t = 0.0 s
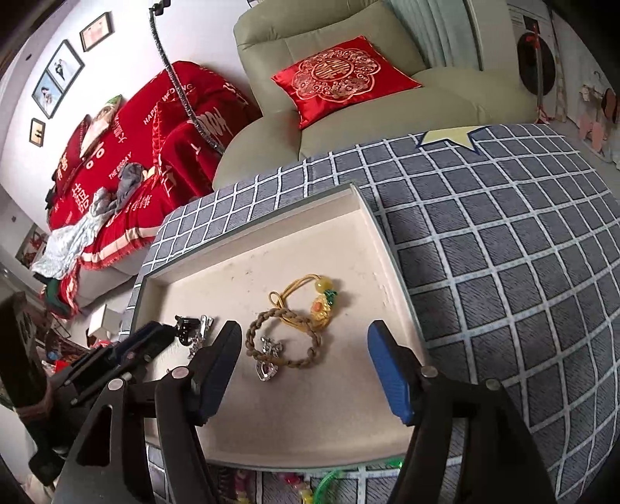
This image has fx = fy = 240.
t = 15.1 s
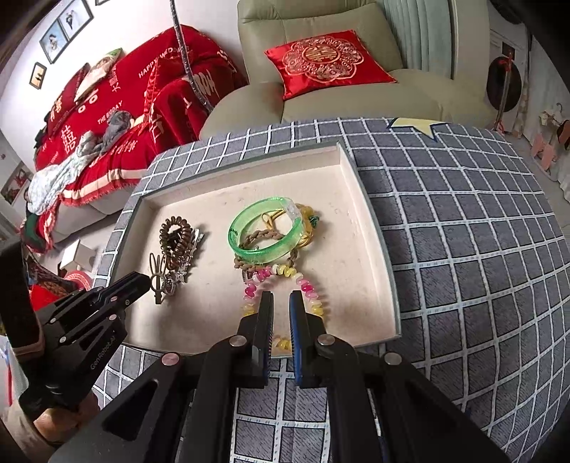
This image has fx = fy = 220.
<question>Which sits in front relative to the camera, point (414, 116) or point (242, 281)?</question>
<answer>Point (242, 281), it seems.</answer>
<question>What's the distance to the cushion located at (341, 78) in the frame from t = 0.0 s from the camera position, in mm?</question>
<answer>Approximately 571 millimetres.</answer>
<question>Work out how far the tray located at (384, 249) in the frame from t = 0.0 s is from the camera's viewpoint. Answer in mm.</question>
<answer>Estimated at 162 millimetres.</answer>
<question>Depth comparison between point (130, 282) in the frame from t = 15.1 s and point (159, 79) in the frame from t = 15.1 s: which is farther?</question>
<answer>It's point (159, 79) in the frame from t = 15.1 s.</answer>
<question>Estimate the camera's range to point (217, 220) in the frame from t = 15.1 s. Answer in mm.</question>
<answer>Roughly 248 millimetres from the viewpoint.</answer>
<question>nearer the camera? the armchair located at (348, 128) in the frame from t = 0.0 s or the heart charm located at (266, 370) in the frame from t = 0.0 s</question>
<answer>The heart charm is nearer the lens.</answer>
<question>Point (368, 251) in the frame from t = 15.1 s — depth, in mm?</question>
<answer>Approximately 181 millimetres.</answer>
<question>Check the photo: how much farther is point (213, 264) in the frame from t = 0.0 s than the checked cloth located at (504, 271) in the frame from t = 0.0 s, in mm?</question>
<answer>Point (213, 264) in the frame from t = 0.0 s is 130 millimetres farther back.</answer>
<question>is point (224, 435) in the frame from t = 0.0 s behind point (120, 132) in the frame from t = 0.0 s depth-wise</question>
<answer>No</answer>
